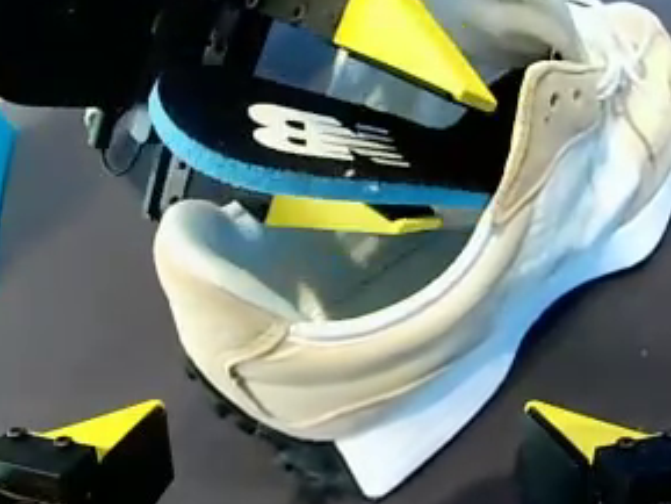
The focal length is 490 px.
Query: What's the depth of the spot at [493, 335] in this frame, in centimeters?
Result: 16.4 cm
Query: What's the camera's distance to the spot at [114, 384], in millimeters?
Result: 256 mm
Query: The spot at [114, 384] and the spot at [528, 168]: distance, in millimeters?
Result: 243 mm
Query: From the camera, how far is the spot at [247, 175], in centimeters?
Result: 9.7 cm
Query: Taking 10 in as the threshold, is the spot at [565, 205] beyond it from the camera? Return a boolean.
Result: false
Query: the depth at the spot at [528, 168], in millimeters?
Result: 125 mm
